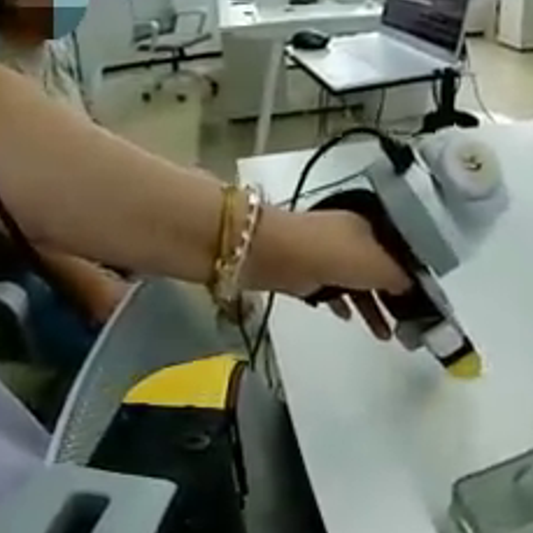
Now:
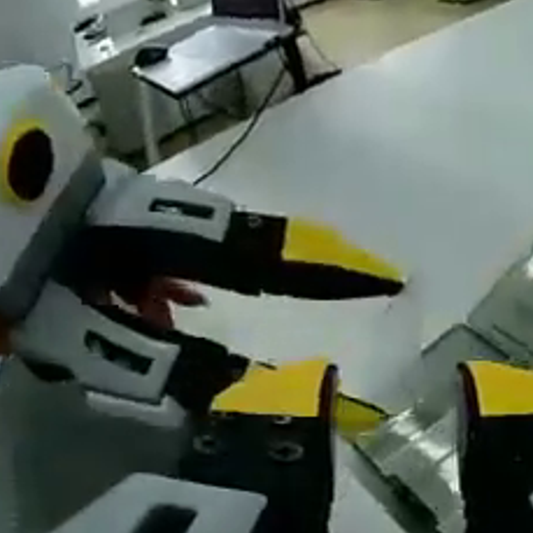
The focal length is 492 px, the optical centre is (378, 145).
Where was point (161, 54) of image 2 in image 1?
[321, 43]
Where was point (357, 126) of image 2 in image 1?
[507, 184]
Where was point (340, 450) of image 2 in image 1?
[435, 510]
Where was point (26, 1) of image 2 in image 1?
out of view
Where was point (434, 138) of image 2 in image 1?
out of view
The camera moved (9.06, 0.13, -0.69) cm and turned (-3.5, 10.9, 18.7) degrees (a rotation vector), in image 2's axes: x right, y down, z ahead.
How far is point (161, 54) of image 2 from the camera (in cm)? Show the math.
In image 1: (321, 43)
Lens distortion: too large to triangulate
Depth ~ 103.9 cm
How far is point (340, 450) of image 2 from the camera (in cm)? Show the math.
In image 1: (435, 510)
Lens distortion: too large to triangulate
Depth ~ 30.3 cm
